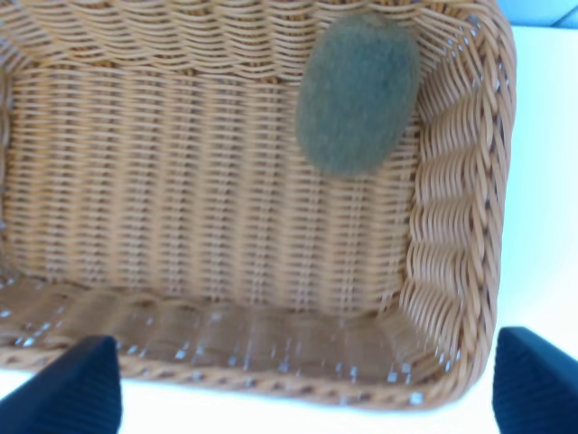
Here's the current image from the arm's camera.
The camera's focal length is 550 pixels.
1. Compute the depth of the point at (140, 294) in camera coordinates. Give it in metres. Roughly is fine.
0.31m.
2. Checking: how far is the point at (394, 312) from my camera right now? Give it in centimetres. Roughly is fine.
31cm.
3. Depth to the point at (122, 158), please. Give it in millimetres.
318mm.
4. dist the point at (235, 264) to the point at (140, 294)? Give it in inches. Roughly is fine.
2in.
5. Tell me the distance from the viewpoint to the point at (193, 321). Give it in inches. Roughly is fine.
12in.
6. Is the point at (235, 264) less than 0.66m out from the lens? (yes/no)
Yes.
